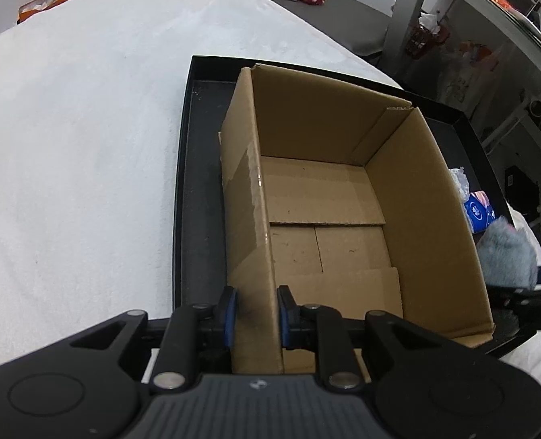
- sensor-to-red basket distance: Not in the image.
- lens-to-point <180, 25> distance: 37.1cm.
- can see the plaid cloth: No.
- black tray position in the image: <188, 195>
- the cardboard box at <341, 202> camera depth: 25.5cm.
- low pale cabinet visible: No.
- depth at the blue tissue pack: 31.0cm.
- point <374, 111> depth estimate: 22.2cm.
